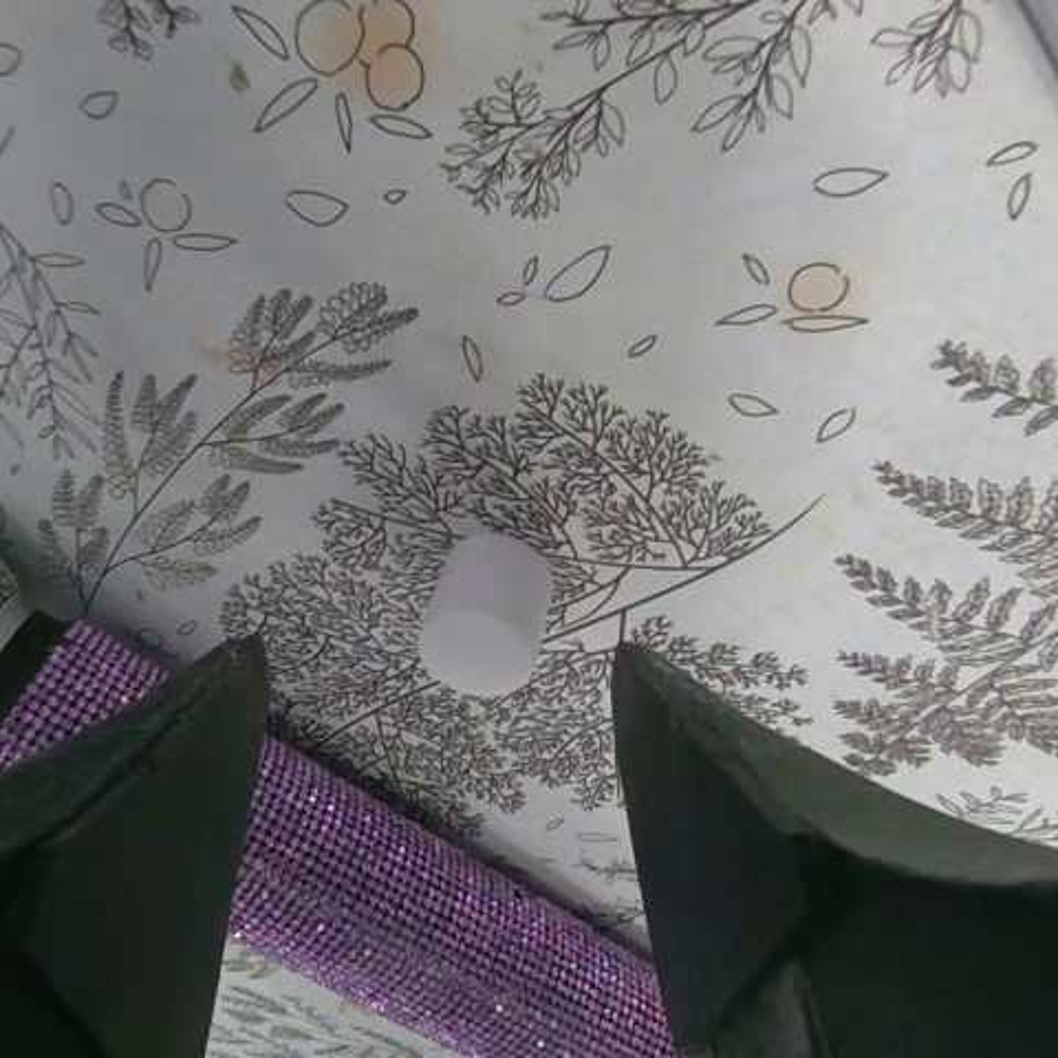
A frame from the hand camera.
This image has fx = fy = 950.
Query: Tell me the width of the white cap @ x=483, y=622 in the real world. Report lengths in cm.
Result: Around 2.1 cm, I'd say.
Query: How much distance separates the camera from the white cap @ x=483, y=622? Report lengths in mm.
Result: Roughly 170 mm from the viewpoint.
